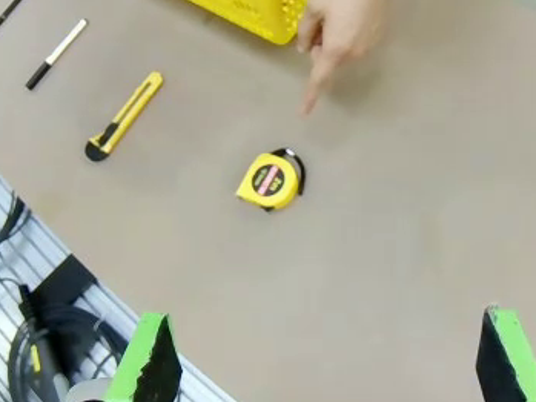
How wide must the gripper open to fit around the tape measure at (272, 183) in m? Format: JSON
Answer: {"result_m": 0.066}
